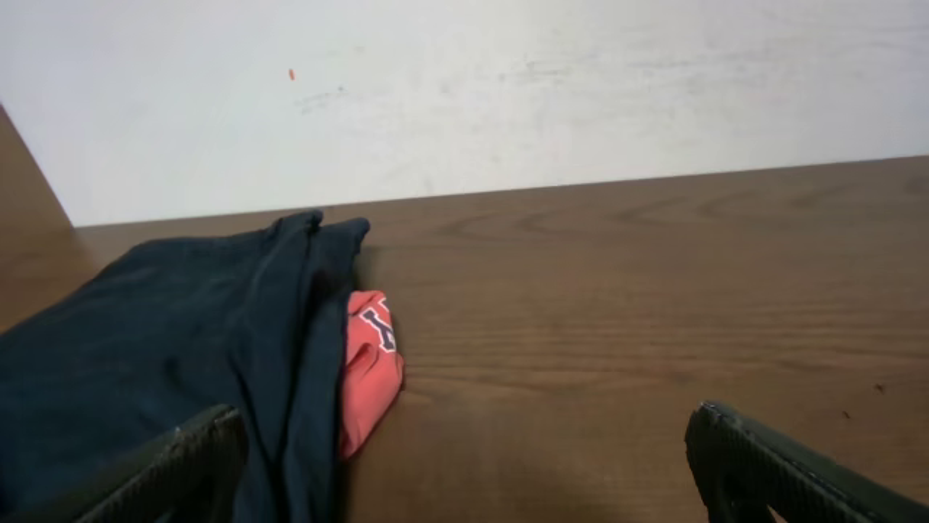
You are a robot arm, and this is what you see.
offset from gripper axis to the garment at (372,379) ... 2.4 in to the left, 5.2 in down
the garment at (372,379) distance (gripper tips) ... 8.8 in
